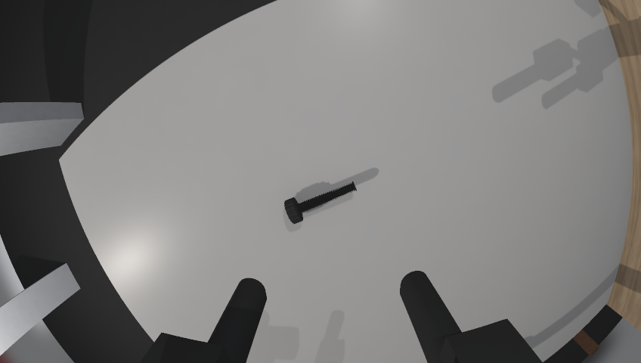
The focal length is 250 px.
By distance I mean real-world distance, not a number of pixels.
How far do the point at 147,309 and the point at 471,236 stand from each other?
1.531 feet

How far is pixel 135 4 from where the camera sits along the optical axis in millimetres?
826

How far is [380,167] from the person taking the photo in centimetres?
23.5

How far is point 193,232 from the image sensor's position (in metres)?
0.25

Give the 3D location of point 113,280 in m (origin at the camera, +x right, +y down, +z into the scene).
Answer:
(-0.330, 0.157, 0.275)

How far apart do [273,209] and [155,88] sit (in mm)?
190

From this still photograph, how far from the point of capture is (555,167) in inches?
9.07

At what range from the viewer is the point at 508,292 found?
0.880 ft

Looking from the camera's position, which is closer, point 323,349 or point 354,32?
point 354,32

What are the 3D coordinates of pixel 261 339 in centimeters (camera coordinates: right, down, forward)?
(-8.0, 21.4, 28.3)

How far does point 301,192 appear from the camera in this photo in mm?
241

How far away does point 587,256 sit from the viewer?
0.26 m

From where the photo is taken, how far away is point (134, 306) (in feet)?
0.93

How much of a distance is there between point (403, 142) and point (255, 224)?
171mm

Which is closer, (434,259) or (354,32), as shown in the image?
(354,32)

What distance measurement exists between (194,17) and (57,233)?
1902mm
